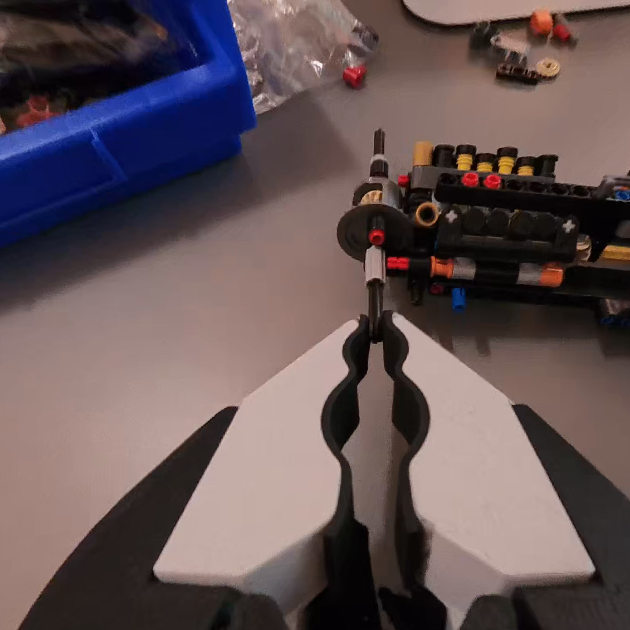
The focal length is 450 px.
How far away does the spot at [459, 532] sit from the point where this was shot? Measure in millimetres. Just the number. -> 63
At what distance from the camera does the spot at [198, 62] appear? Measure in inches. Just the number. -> 9.2
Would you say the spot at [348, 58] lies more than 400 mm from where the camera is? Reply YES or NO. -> NO
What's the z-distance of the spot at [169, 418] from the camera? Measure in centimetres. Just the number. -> 18.8
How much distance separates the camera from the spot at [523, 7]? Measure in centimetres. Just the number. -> 27.8
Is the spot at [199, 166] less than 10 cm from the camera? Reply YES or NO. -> NO
